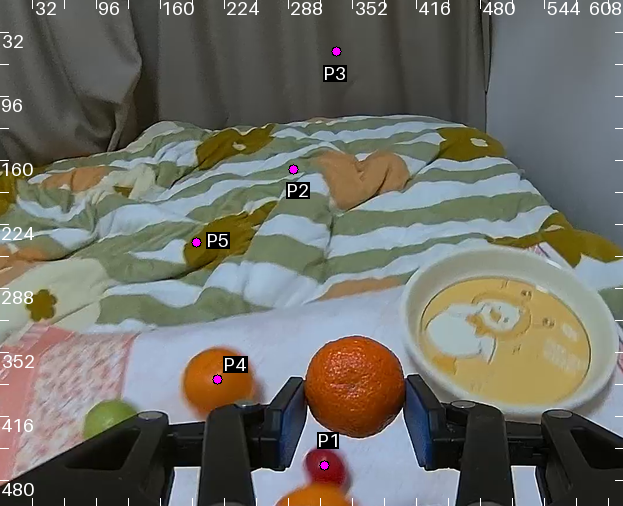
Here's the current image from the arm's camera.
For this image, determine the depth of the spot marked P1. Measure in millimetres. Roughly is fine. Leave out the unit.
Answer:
266
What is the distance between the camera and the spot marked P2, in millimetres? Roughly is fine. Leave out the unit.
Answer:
1028
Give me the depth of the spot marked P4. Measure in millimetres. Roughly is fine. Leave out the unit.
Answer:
313
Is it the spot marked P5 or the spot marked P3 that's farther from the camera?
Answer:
spot marked P3
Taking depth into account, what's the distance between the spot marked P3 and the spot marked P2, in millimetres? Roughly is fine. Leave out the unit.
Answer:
572
